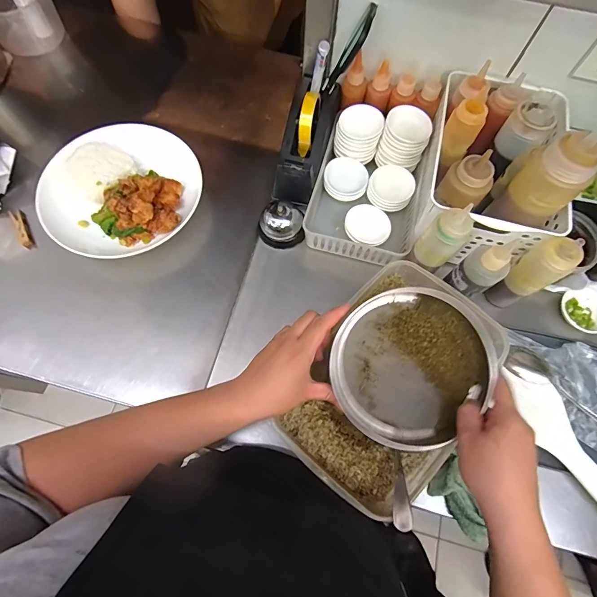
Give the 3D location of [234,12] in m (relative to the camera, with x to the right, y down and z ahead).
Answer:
(-0.189, -0.837, 1.028)

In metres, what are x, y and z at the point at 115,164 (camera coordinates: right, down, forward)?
(-0.298, -0.219, 0.572)

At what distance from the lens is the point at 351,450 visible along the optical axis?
41.6 cm

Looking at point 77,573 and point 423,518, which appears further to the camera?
point 423,518

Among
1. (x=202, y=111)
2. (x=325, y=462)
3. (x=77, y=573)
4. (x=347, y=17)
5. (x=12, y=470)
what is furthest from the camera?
(x=202, y=111)

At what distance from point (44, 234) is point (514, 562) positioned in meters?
0.72

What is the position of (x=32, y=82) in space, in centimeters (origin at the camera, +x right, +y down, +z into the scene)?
(-53.8, -43.7, 71.0)

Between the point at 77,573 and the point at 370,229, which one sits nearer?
the point at 77,573

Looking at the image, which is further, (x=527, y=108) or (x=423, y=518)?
(x=423, y=518)

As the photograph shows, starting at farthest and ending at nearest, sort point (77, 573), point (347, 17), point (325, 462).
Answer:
point (347, 17) → point (325, 462) → point (77, 573)

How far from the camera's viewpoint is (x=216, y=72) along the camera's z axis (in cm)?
70.3

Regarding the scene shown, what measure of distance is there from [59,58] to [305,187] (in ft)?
2.01

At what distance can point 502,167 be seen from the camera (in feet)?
1.70

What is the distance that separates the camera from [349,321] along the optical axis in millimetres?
425

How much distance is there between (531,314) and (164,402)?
1.816ft

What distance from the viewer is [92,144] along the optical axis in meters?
0.56

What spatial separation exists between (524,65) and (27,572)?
0.75 m

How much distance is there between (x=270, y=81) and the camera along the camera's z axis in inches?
28.82

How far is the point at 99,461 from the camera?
0.992 ft

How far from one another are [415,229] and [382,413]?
26.7cm

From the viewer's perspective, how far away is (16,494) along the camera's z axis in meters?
0.27

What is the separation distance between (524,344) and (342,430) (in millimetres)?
307

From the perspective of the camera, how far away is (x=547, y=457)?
0.48 metres
